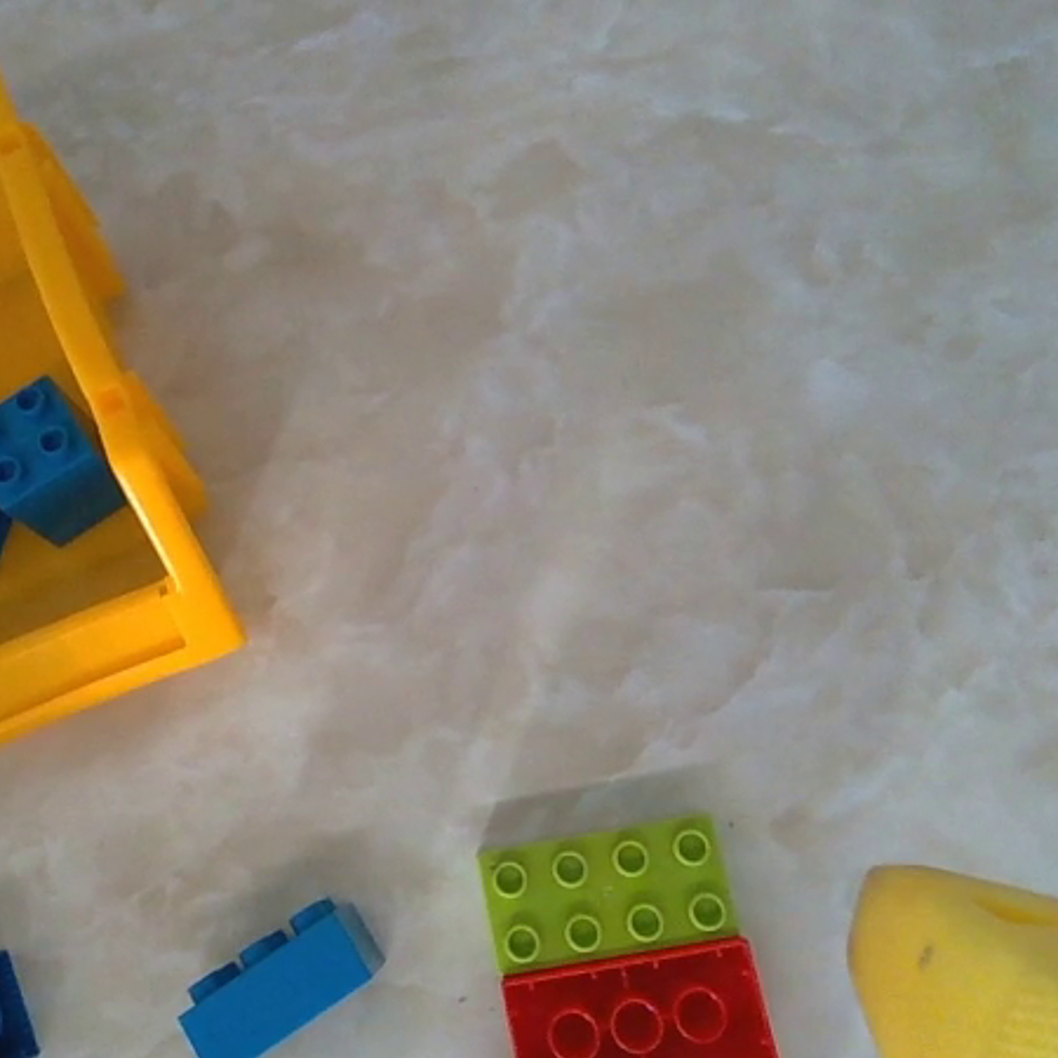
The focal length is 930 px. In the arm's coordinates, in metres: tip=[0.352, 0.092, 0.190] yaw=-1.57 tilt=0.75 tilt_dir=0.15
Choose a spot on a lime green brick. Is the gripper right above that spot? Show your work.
Lime green brick: at (610, 892)
Spot straight below the gripper: (477, 869)
Error right in the image: about 0.035 m
Error up in the image: about -0.006 m
Image right, in the arm's axes = (cos(yaw), sin(yaw)) = (cos(-1.57), sin(-1.57)) = (0.001, -1.000)
Image up, in the arm's axes = (-sin(yaw), cos(yaw)) = (1.000, 0.001)
Move = error right * image right + error up * image up = 0.035 * (0.001, -1.000) + (-0.006) * (1.000, 0.001) = (-0.006, -0.035) m
New position = tip + move = (0.352, 0.092) + (-0.006, -0.035) = (0.346, 0.057) m
Distance to move = sqrt((-0.006)^2 + (-0.035)^2) = 0.036 m
Lined up (within 0.02 m)? 0.036 >= 0.02, so no
